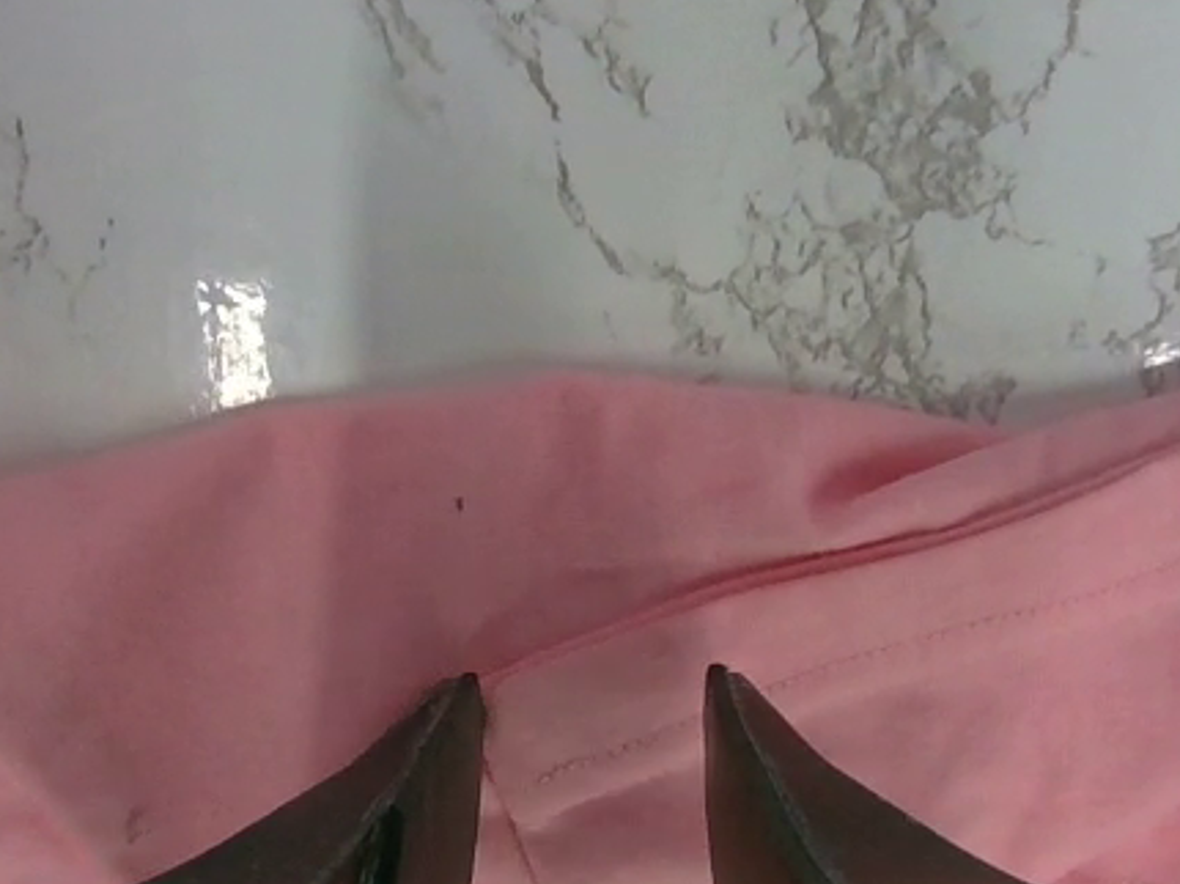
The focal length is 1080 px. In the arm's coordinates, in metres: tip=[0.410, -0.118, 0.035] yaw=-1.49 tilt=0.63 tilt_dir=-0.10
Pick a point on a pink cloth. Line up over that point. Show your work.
Pink cloth: at (1137, 646)
Spot straight below the gripper: (582, 683)
Gap right in the picture ≈ 0.086 m
Gap up in the picture ≈ 0.001 m
Picture right, in the arm's axes = (cos(yaw), sin(yaw)) = (cos(-1.49), sin(-1.49)) = (0.081, -0.997)
Picture up, in the arm's axes = (-sin(yaw), cos(yaw)) = (0.997, 0.081)
Move = gap right × picture right + gap up × picture up = 0.086 × (0.081, -0.997) + 0.001 × (0.997, 0.081) = (0.008, -0.086) m
New position = tip + move = (0.410, -0.118) + (0.008, -0.086) = (0.418, -0.204) m
Distance to move = √(0.008² + (-0.086)²) = 0.086 m
Already lined up (within 0.02 m)? 0.086 ≥ 0.02, so no
